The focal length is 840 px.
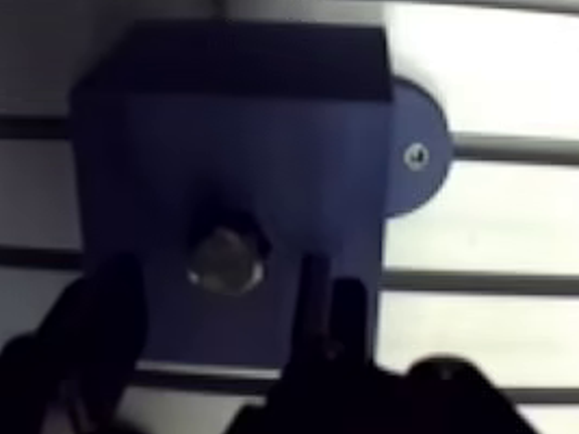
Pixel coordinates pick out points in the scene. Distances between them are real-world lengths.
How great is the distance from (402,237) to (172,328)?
0.322ft

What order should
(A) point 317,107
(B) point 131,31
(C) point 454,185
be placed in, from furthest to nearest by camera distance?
(C) point 454,185, (B) point 131,31, (A) point 317,107

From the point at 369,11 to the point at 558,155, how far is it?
0.079m

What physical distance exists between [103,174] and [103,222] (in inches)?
0.51

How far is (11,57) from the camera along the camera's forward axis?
0.836ft

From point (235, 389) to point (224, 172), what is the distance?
150 mm

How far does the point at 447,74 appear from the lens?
0.246 m

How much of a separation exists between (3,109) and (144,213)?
0.104 metres

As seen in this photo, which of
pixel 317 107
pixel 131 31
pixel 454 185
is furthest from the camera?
pixel 454 185

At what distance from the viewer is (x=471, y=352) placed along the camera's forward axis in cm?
29.2

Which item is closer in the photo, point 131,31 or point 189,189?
point 189,189

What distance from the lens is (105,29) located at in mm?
249

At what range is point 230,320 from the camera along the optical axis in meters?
0.200

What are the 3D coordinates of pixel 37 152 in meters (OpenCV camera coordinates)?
(-0.085, -0.021, 0.270)

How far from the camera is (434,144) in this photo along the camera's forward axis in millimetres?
237

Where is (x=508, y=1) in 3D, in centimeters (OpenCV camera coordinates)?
(6.6, -6.6, 24.0)

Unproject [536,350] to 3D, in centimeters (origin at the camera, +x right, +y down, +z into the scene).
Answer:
(8.9, 4.9, 29.0)

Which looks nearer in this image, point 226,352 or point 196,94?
point 196,94

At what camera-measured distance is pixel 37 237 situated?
0.285m

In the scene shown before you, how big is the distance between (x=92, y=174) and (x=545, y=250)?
0.158 metres

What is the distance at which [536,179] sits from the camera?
10.22 inches

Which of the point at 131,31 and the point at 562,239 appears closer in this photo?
the point at 131,31

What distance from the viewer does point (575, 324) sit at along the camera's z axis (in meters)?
0.284
